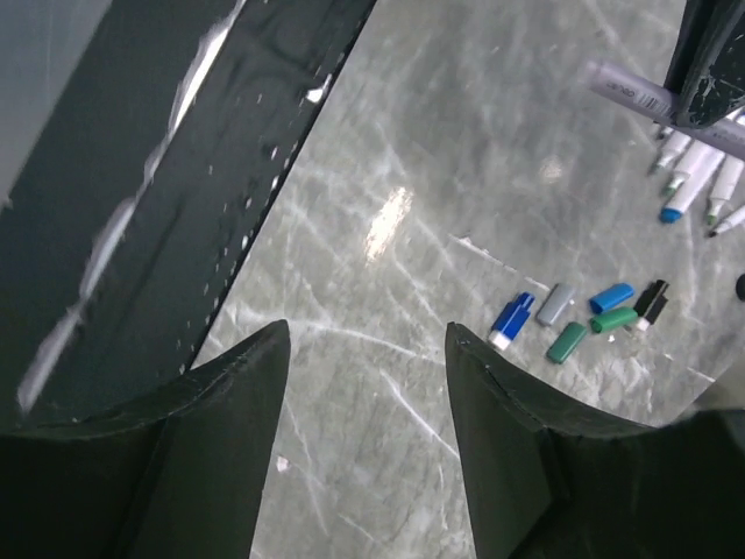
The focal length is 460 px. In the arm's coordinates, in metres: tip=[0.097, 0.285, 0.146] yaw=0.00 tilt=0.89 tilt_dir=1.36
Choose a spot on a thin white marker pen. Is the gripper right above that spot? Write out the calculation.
Thin white marker pen: at (603, 78)
Where the gripper would land: (318, 305)
Gap right in the picture ≈ 0.091 m
Gap up in the picture ≈ 0.092 m
Picture right, in the arm's axes = (cos(yaw), sin(yaw)) = (cos(0.00), sin(0.00)) = (1.000, 0.000)
Picture up, in the arm's axes = (-sin(yaw), cos(yaw)) = (0.000, 1.000)
Move = gap right × picture right + gap up × picture up = 0.091 × (1.000, 0.000) + 0.092 × (0.000, 1.000) = (0.091, 0.092) m
Target = tip + move = (0.097, 0.285) + (0.091, 0.092) = (0.188, 0.377) m
Distance to move = √(0.091² + 0.092²) = 0.129 m
Lined up (within 0.02 m)? 0.129 ≥ 0.02, so no
